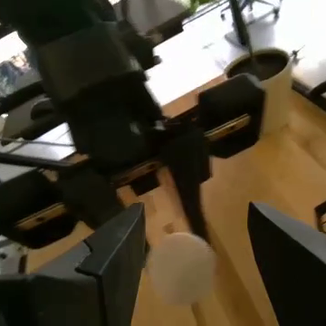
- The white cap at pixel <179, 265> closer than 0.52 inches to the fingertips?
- No.
